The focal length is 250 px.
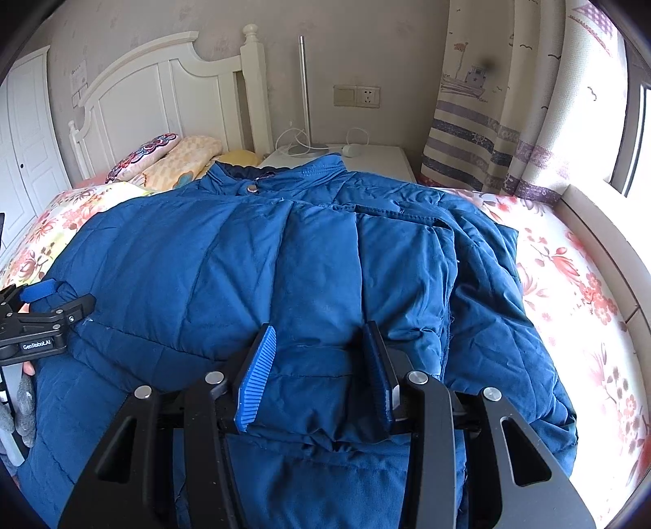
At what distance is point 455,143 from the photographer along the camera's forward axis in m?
0.56

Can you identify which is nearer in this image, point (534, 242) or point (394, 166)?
point (534, 242)

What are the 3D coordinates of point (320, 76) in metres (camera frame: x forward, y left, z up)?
(0.740, 0.027, 0.720)

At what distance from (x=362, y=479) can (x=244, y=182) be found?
0.31 meters

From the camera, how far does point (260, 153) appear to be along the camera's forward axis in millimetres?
944

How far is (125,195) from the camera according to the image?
0.36 m

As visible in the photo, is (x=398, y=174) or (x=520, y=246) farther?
(x=398, y=174)

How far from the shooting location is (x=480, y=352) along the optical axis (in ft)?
0.36

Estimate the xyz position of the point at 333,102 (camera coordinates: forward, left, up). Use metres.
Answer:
(0.810, -0.021, 0.638)

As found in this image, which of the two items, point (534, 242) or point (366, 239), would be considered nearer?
point (366, 239)

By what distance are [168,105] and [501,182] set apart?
1.30 metres

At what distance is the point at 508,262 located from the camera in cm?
15.6

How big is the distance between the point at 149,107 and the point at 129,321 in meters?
1.29

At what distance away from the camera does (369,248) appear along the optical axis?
13.9cm

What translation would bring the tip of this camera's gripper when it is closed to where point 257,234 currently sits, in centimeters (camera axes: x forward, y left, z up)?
(2.2, 4.5, 5.8)

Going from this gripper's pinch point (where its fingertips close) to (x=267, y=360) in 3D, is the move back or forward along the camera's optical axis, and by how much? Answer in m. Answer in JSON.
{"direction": "back", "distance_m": 0.029}

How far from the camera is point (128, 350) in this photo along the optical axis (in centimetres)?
11.1

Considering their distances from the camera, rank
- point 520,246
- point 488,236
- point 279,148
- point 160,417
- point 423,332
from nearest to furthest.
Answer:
1. point 160,417
2. point 423,332
3. point 488,236
4. point 520,246
5. point 279,148

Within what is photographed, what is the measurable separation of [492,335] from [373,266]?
79 mm

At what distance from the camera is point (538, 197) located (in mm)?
268

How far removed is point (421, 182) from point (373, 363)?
0.73 m

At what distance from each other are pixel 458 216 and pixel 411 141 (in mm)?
853

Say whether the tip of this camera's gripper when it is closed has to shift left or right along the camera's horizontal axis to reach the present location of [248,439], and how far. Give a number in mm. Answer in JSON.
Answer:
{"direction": "left", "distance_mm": 40}

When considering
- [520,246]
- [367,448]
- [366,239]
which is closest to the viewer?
[367,448]

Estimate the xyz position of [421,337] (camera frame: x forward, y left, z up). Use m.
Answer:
(0.109, -0.044, -0.032)

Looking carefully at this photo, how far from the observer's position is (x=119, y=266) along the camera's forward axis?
152 mm

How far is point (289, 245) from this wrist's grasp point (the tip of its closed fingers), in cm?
5.7
